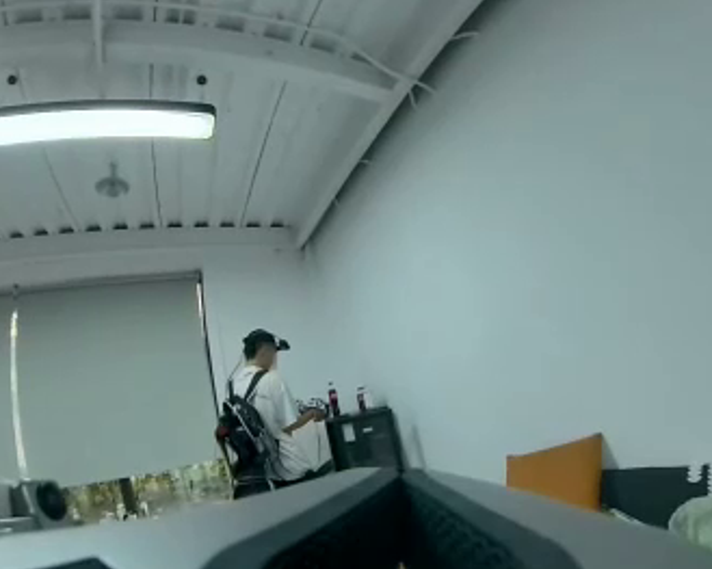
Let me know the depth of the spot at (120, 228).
Estimated at 2.64 m.

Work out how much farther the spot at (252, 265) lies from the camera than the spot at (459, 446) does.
The gap is 1.54 m.

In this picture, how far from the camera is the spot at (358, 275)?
Approximately 2.48 m.

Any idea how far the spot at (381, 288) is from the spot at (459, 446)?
About 1.13 m apart.

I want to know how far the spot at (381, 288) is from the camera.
It's 2.21 m away.

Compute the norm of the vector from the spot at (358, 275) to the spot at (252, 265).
Best guess: 1.19 m.

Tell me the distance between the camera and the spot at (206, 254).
Its depth is about 2.97 m.

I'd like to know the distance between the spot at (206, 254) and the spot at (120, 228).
Best guess: 0.81 m.

